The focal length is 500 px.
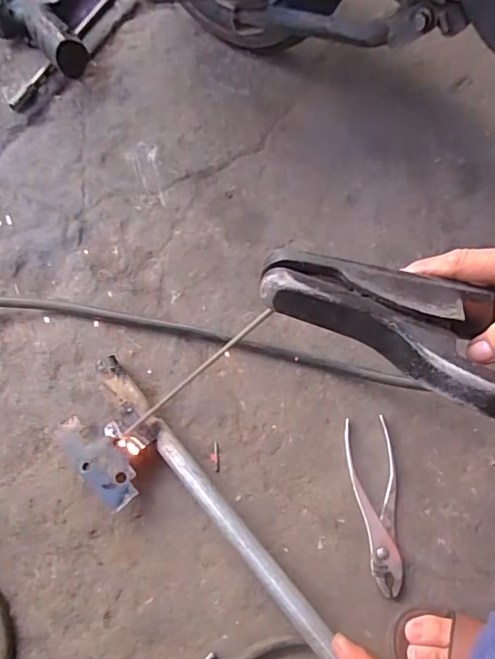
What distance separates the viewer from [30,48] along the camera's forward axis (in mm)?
833

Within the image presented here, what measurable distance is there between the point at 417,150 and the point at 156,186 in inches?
14.11

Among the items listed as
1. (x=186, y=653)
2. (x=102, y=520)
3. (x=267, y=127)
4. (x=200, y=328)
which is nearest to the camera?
(x=186, y=653)

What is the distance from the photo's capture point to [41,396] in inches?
22.90

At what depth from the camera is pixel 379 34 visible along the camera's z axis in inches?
25.17

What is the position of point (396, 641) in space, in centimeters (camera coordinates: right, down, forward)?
(14.9, 31.3, 44.0)

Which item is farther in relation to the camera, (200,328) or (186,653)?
(200,328)

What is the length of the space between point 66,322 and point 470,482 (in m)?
0.508

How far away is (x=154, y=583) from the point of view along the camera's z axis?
485mm

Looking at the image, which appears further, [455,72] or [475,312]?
[455,72]

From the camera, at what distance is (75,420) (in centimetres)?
54.5

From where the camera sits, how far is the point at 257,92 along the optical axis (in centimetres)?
78.3

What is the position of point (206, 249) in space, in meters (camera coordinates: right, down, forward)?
(-0.051, -0.093, 0.665)

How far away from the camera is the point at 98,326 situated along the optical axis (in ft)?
2.027

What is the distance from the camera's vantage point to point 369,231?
2.225 feet

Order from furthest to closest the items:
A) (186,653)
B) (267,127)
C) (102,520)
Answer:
(267,127) → (102,520) → (186,653)

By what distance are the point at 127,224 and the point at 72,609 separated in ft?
1.545

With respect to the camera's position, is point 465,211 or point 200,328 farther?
point 465,211

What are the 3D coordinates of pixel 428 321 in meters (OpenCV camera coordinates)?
(0.115, -0.002, 0.318)

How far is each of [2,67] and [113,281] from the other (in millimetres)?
396

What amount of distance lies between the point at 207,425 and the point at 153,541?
140 mm

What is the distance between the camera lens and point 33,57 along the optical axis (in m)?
0.831

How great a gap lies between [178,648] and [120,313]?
1.254 ft
